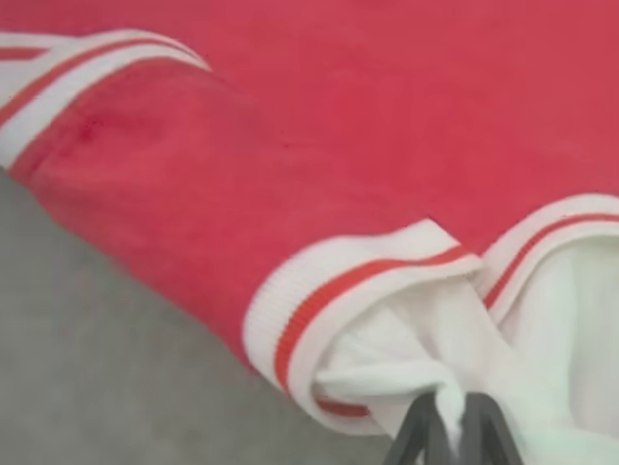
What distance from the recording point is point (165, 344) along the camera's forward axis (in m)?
0.168

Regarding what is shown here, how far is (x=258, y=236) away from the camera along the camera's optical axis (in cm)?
14.6

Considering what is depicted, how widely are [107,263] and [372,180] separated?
75 millimetres

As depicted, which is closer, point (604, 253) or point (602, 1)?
point (604, 253)

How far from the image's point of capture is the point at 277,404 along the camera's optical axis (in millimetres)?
157

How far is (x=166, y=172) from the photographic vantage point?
0.165m

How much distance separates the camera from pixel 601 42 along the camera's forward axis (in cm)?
21.1

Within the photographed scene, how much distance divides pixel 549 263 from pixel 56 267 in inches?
5.12

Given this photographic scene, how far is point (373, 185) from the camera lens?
0.179 metres

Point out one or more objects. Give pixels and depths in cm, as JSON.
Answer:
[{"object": "garment", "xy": [399, 57], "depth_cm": 21.3}]

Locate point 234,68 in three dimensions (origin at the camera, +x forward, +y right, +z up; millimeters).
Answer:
(212, -23, 51)

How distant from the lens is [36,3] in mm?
228

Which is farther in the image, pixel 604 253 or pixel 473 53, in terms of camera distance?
pixel 473 53

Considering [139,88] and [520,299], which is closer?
[520,299]

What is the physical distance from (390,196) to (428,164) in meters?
0.018

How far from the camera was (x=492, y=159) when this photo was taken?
18.3 cm

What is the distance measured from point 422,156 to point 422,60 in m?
0.043

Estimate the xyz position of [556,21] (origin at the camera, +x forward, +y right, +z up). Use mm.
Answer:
(217, 88, 76)
